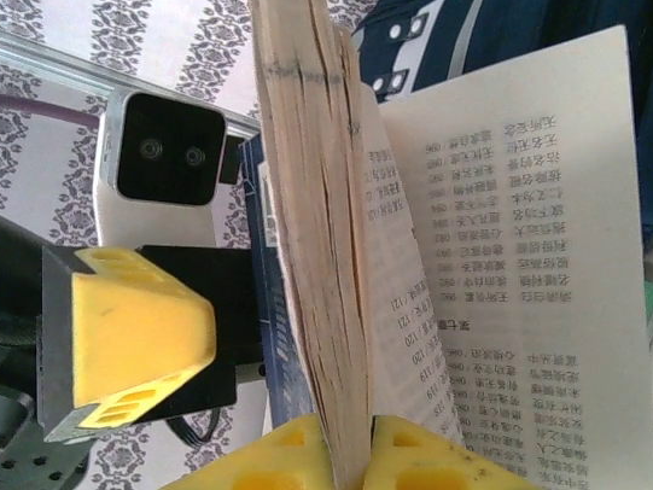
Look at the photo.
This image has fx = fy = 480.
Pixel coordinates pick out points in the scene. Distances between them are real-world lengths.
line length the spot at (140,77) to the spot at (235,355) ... 774 mm
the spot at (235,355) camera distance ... 208 mm
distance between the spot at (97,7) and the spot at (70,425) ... 728 mm
